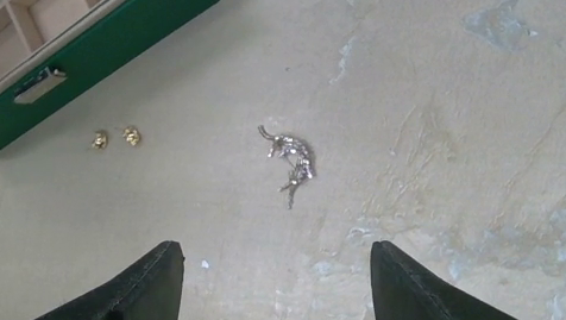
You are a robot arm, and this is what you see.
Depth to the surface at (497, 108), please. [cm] 28.1 cm
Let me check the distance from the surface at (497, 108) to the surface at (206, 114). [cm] 17.6 cm
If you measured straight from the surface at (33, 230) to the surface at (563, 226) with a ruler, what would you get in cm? 36.4 cm
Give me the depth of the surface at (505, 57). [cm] 27.9 cm
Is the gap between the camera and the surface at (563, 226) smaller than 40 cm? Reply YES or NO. YES
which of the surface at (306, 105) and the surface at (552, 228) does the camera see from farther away the surface at (306, 105)
